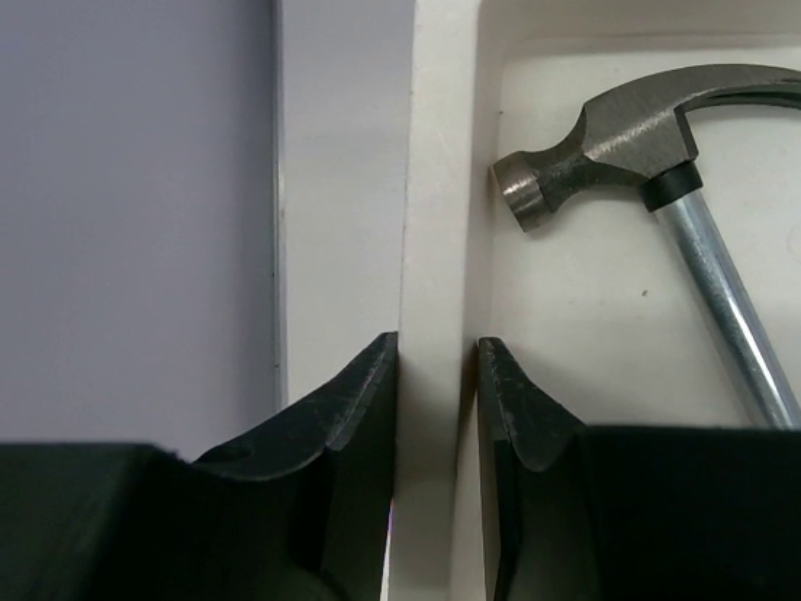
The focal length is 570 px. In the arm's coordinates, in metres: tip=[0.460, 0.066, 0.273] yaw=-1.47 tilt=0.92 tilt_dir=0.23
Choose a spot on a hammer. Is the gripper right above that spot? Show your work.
Hammer: pixel (630, 140)
Going straight down, the gripper lands at: (436, 348)
Error right in the image ≈ 0.047 m
Error up in the image ≈ 0.049 m
Image right, in the arm's axes = (cos(yaw), sin(yaw)) = (cos(-1.47), sin(-1.47)) = (0.101, -0.995)
Image up, in the arm's axes = (-sin(yaw), cos(yaw)) = (0.995, 0.101)
Move = error right * image right + error up * image up = 0.047 * (0.101, -0.995) + 0.049 * (0.995, 0.101) = (0.054, -0.042) m
New position = tip + move = (0.460, 0.066) + (0.054, -0.042) = (0.514, 0.024) m
Distance to move = sqrt(0.054^2 + (-0.042)^2) = 0.068 m
Lined up (within 0.02 m)? 0.068 >= 0.02, so no
